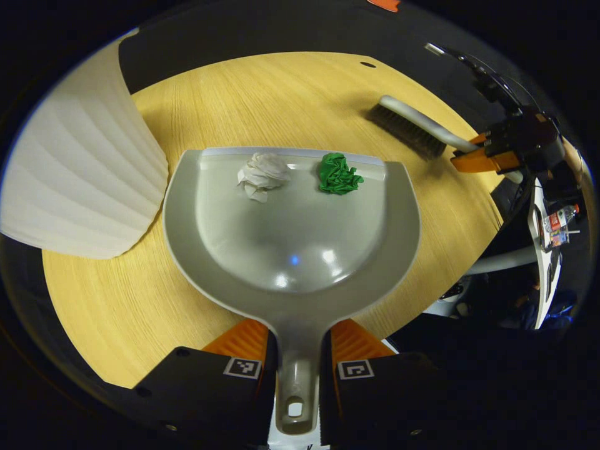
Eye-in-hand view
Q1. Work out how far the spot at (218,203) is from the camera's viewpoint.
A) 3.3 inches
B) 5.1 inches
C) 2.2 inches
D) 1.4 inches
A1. B) 5.1 inches

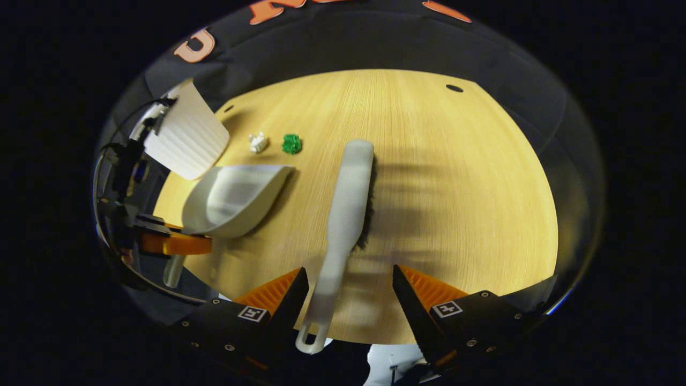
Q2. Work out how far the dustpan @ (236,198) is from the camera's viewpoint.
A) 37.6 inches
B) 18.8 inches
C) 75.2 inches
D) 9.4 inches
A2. D) 9.4 inches

